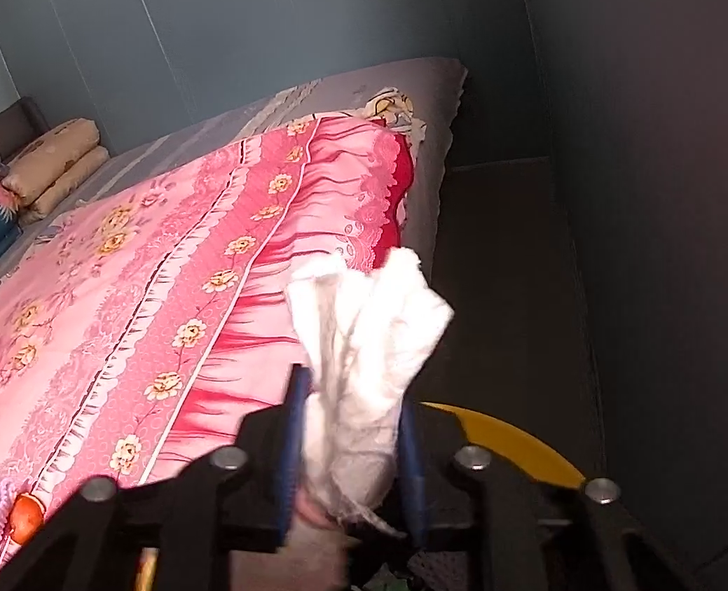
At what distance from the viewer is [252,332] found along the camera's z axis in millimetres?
470

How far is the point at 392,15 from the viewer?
1286mm

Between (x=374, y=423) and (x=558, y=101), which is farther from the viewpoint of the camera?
(x=558, y=101)

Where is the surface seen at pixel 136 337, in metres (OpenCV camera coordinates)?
(-0.317, 0.063, 0.542)

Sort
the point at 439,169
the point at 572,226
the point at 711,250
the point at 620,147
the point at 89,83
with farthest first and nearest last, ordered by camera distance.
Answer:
1. the point at 89,83
2. the point at 572,226
3. the point at 439,169
4. the point at 620,147
5. the point at 711,250

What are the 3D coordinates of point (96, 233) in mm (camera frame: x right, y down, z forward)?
(-702, -153, 964)

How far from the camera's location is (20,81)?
177.3cm

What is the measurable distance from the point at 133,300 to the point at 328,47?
1.268 metres

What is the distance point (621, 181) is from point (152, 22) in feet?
6.229

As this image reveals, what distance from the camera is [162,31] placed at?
147.4 cm

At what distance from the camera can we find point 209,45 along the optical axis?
4.904 feet

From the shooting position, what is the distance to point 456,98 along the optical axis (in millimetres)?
1201

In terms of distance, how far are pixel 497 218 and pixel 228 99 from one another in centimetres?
122.7

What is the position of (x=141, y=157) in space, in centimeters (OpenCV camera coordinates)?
(-94.6, -57.5, 159.0)

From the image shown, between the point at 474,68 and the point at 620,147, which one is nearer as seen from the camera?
the point at 620,147

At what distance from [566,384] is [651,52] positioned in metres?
0.674

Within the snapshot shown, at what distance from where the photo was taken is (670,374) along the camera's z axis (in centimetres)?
39.0

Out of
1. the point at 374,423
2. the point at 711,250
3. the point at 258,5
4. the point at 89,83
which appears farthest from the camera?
the point at 89,83

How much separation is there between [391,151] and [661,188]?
0.444m

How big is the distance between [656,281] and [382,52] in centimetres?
132.6

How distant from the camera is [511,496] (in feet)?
0.233

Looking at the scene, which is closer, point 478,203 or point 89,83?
point 478,203

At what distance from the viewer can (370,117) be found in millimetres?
844
